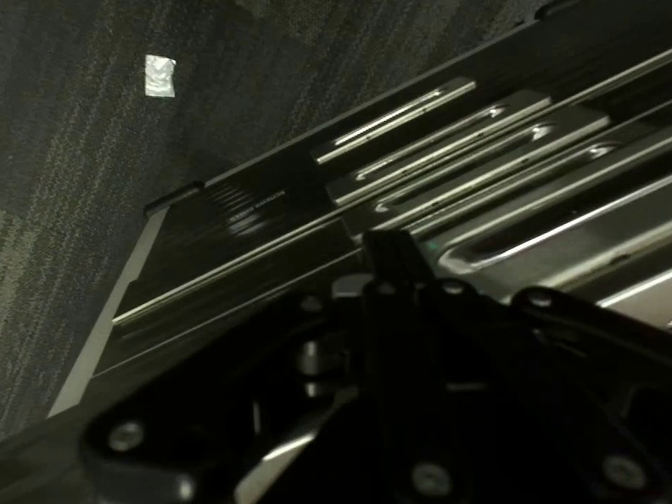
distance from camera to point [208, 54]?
Looks like 81.8 cm.
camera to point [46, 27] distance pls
The depth is 77.6 cm.
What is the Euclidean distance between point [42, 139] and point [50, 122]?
Straight line: 3.3 cm.
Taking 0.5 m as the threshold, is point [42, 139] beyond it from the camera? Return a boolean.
true
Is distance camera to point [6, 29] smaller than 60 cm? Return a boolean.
false
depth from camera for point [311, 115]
88.2 cm from the camera.
